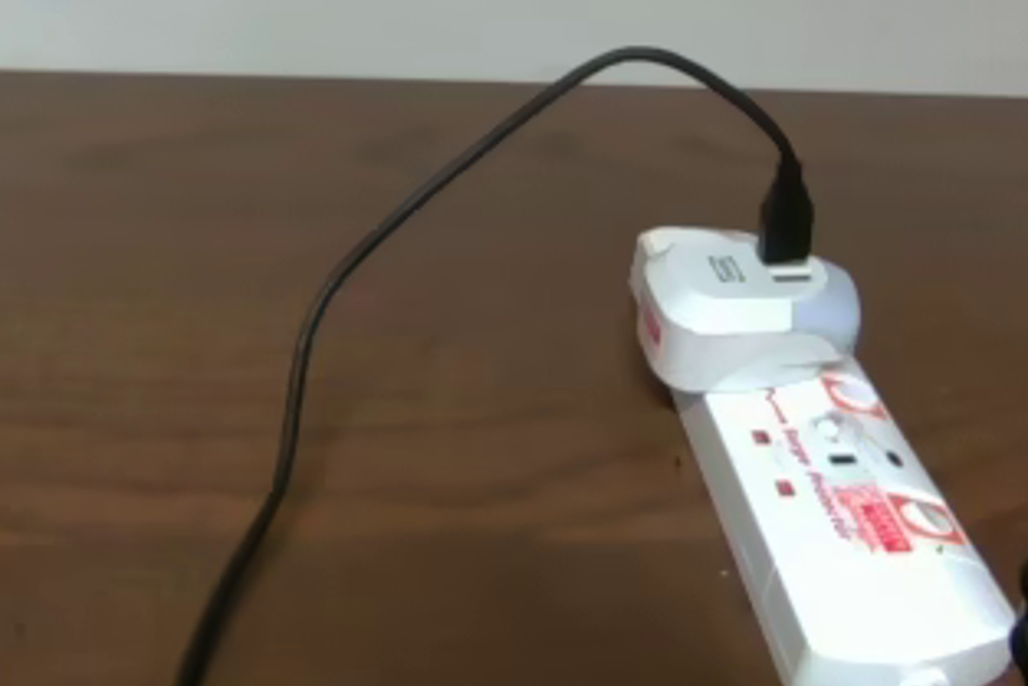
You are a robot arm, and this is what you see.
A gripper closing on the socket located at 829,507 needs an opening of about 6.7 centimetres.
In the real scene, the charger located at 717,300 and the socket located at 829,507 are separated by 7.2 centimetres, point to point.
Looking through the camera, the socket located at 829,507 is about 31.0 centimetres away.
